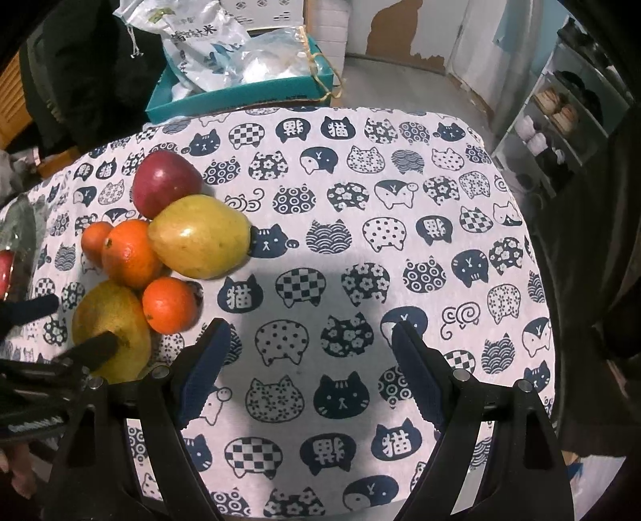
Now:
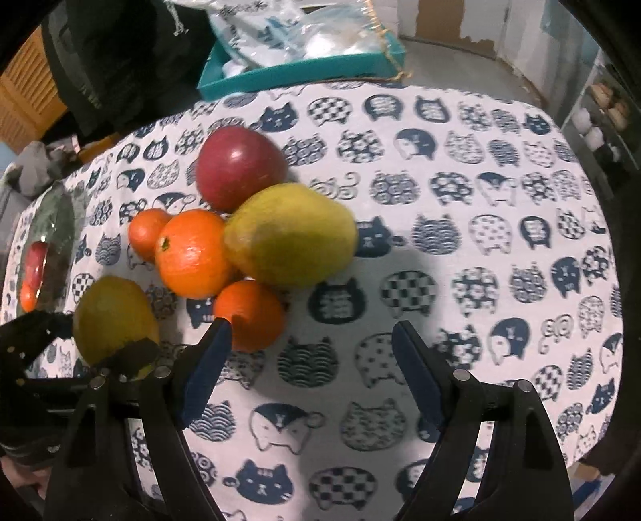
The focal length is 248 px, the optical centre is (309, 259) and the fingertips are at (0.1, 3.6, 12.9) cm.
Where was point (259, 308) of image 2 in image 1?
[175, 299]
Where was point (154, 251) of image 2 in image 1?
[101, 258]
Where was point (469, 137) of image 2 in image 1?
[372, 150]
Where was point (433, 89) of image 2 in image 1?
[343, 109]
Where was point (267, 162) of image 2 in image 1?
[184, 181]
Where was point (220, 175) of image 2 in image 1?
[148, 192]
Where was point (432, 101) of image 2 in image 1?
[339, 120]
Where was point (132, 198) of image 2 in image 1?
[86, 213]
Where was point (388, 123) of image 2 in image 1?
[295, 143]
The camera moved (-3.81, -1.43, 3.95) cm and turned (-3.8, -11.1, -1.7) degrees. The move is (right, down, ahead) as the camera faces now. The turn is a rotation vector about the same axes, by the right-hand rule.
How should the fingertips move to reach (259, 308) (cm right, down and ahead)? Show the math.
Match in image 1: (175, 299)
Lens distortion: too large to triangulate
Depth: about 13.6 cm
Right of the camera = (x - centre x) * depth / focal length = (259 - 309) * 13.6 / 248 = -2.7 cm
Down from the camera = (y - centre y) * depth / focal length = (308 - 259) * 13.6 / 248 = 2.7 cm
Offset = (right, down, depth) - fingertips = (-2.7, 2.7, 13.6) - (0.1, 3.6, 12.9) = (-2.8, -0.9, 0.7) cm
Between the fingers? maybe
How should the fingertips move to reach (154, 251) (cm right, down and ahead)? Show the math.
Match in image 1: (101, 258)
Lens distortion: too large to triangulate
Depth: about 16.3 cm
Right of the camera: about -11.9 cm
Down from the camera: about -0.6 cm
Offset = (right, down, depth) - fingertips = (-11.9, -0.6, 16.3) - (0.1, 3.6, 12.9) = (-12.0, -4.2, 3.4) cm
Between the fingers? no
